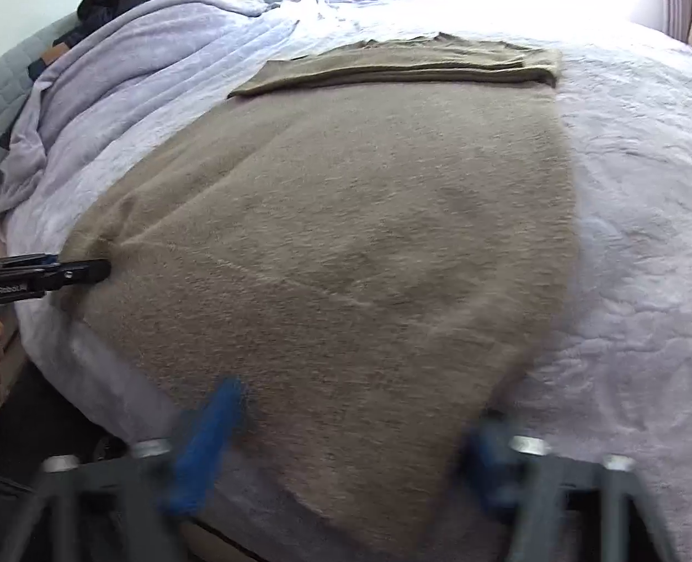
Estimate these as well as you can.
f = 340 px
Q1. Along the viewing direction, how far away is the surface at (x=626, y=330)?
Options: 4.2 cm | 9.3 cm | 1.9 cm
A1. 9.3 cm

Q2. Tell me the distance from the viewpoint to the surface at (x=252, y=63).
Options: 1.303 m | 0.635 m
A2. 0.635 m

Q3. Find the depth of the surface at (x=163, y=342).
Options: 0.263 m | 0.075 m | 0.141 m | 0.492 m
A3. 0.141 m

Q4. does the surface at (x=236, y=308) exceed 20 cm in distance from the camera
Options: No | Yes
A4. No

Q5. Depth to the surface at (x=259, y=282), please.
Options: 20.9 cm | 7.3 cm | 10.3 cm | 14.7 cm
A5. 14.7 cm

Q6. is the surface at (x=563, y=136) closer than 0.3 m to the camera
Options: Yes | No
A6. Yes

